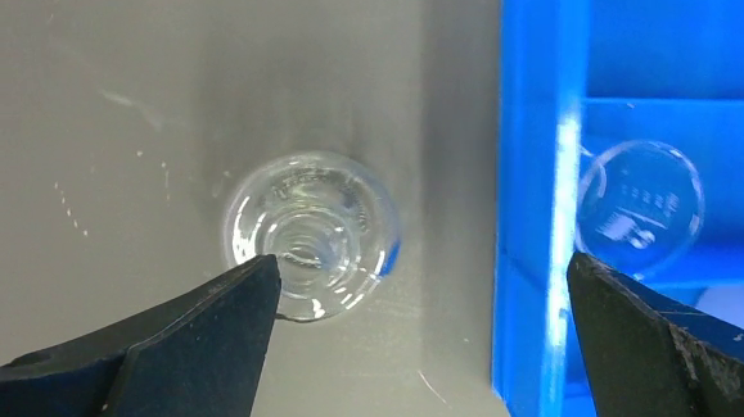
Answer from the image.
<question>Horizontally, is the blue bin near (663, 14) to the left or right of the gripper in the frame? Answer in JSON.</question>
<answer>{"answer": "right"}</answer>
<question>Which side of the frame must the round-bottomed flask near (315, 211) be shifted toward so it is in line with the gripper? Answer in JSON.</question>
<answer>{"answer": "right"}</answer>
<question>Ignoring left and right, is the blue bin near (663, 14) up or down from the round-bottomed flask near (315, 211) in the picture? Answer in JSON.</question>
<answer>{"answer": "up"}</answer>
